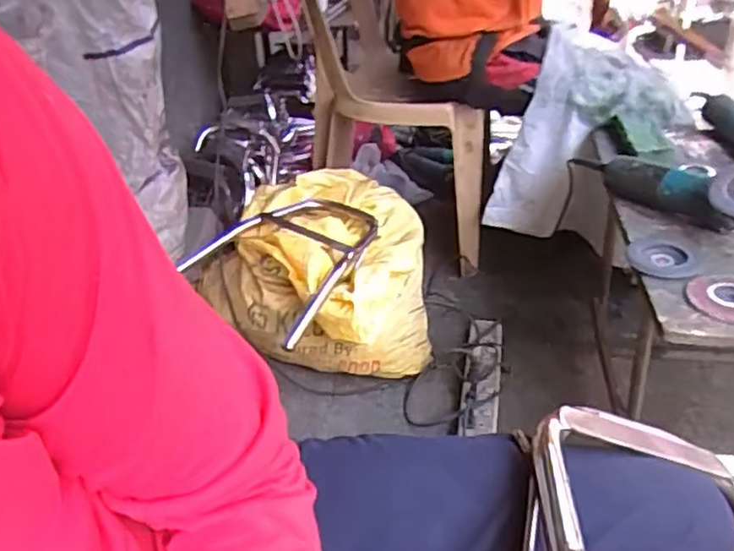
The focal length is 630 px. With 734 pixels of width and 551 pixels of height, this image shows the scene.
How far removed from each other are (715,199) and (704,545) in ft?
1.89

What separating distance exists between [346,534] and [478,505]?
0.09m

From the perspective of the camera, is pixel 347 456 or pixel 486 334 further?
pixel 486 334

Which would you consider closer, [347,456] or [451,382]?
[347,456]

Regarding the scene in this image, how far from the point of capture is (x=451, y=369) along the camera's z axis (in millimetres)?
1224

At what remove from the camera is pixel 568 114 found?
1264 millimetres

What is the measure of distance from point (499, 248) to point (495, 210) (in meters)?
0.11

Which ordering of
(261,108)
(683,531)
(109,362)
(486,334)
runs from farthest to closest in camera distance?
(261,108) > (486,334) > (683,531) > (109,362)

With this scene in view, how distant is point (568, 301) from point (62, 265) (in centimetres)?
137.4

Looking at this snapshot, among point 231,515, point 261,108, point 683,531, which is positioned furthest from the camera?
point 261,108

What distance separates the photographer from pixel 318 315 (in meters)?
1.07

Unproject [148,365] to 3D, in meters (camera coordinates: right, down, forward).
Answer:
(-0.081, 0.033, 0.228)

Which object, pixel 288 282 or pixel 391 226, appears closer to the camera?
pixel 288 282

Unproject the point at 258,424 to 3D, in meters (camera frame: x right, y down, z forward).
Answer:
(-0.053, 0.073, 0.305)

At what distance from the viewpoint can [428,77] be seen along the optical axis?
1.43 m

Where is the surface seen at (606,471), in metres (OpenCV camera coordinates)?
(0.169, 0.139, 0.460)

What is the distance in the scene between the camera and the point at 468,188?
1.48 metres

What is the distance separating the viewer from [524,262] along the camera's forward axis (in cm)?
145.7

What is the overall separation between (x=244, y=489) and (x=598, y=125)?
118.4 centimetres

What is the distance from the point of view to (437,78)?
141.1cm

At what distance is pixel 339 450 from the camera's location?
0.46 m

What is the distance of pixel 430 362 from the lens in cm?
124.3

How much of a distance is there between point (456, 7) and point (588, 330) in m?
0.75
